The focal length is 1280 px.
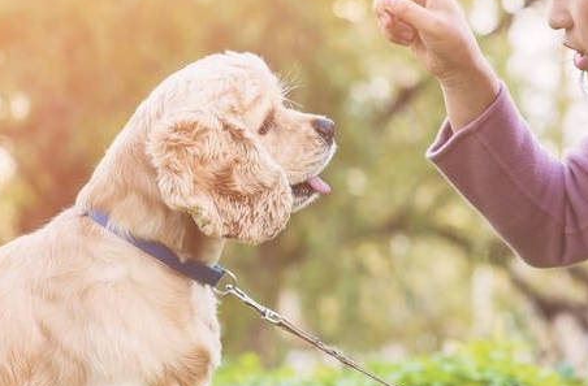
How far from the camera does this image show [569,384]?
7.35 meters

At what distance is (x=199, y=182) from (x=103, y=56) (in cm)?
752

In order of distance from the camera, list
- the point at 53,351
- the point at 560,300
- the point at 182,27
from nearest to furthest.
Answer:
1. the point at 53,351
2. the point at 182,27
3. the point at 560,300

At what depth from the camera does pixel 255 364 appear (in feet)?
26.5

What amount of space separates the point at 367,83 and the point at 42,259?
7.74 meters

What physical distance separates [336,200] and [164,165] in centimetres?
787

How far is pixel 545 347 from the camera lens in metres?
11.5

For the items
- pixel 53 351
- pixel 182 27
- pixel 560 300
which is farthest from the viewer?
pixel 560 300

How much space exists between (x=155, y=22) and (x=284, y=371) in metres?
4.37

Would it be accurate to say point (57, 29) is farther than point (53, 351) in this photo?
Yes

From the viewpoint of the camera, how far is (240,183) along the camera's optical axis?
153 inches

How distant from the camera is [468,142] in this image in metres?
4.08

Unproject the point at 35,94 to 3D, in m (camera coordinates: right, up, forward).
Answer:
(-2.28, 0.87, 11.24)

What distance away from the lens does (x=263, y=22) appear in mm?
11003

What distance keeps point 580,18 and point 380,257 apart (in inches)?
358

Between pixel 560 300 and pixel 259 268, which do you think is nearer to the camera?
pixel 259 268

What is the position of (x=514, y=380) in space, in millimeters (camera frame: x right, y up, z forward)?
(1172, -995, 6935)

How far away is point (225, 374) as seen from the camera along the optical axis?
7565mm

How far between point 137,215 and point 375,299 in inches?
349

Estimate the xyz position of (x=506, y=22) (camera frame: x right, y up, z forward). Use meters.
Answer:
(1.92, 1.54, 11.61)

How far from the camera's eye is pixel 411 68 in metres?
11.9

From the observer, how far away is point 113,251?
3805 millimetres

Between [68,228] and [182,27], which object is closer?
[68,228]
